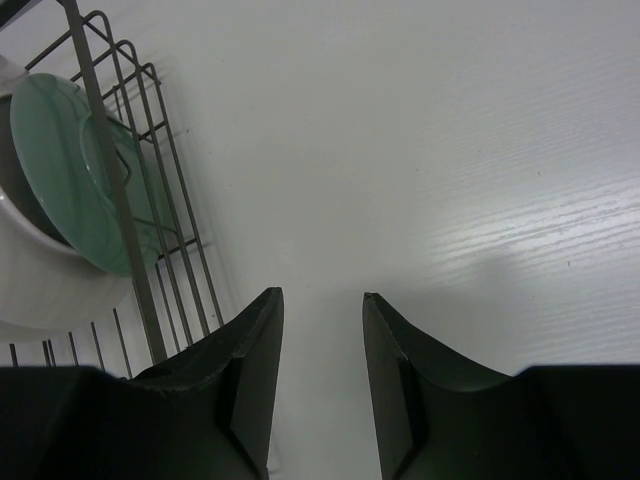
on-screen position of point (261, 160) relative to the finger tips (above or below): above
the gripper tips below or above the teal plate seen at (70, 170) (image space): below
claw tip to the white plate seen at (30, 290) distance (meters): 0.191
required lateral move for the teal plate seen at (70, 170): left
